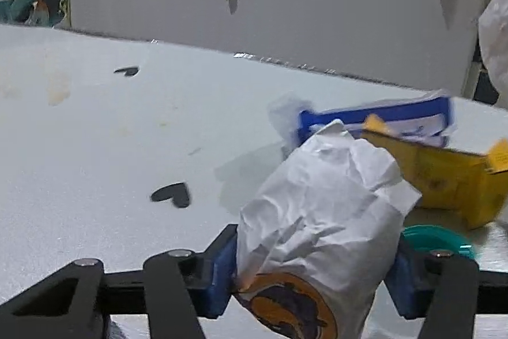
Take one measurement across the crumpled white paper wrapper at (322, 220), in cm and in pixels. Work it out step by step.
Actual size: about 6.4 cm
Opposite edges: (276, 333), (357, 139)
Size in the image = sqrt((357 - 276)^2 + (333 - 139)^2) = 210 px
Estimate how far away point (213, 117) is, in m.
0.362
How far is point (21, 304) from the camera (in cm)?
6.9
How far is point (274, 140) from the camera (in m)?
0.340
